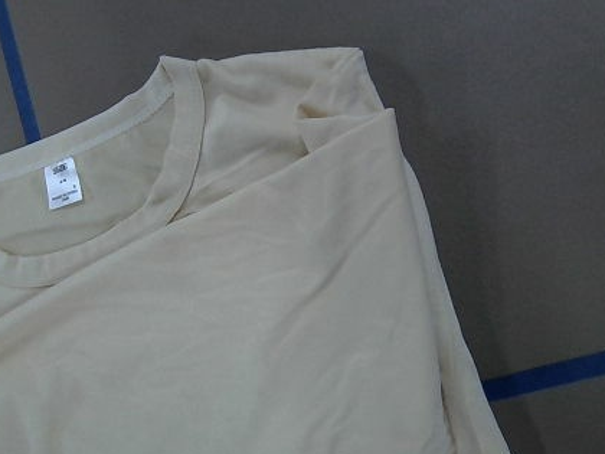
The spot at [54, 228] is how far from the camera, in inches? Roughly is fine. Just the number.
15
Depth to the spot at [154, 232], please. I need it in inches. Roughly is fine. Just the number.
14
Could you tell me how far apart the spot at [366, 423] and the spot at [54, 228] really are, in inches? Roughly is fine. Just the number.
8
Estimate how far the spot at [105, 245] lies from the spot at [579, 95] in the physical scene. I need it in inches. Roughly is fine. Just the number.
10
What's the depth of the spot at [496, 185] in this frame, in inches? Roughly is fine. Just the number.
12
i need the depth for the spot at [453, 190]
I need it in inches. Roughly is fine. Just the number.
12
